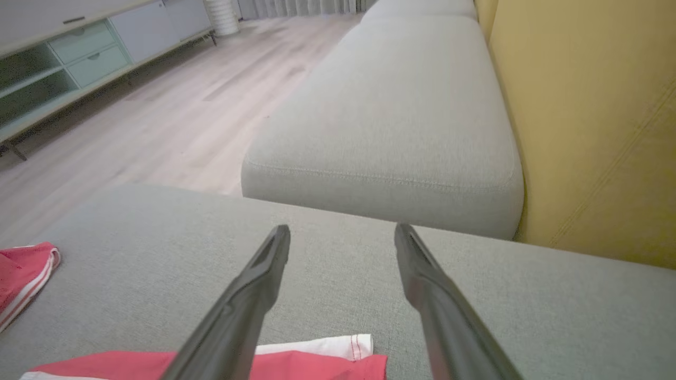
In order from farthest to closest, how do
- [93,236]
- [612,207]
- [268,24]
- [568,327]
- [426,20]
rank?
[268,24]
[426,20]
[93,236]
[612,207]
[568,327]

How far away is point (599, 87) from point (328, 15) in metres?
3.474

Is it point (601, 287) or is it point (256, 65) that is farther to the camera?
point (256, 65)

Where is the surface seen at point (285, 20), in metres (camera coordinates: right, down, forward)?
(-0.626, -2.275, 3.049)

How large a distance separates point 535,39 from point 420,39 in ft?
1.382

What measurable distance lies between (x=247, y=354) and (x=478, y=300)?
24.7cm

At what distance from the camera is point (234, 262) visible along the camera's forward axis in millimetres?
312

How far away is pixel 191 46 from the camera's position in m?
2.725

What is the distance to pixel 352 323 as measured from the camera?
0.245 m

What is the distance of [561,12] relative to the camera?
0.425m

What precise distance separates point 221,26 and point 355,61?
9.309 ft

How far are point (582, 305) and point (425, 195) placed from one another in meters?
0.248

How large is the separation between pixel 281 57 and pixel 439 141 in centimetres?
205.5

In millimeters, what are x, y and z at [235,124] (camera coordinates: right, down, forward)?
(-545, -457, 1366)

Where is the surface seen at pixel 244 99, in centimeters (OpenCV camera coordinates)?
(-57.1, -68.3, 157.6)

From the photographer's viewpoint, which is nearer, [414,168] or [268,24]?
[414,168]

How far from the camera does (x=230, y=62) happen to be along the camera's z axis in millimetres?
2139

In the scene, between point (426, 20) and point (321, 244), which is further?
point (426, 20)

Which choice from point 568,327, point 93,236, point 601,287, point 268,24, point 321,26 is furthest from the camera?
point 268,24

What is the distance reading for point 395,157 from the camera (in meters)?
0.462

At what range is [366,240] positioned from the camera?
12.76 inches

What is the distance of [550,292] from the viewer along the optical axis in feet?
0.826

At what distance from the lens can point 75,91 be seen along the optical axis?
63.05 inches
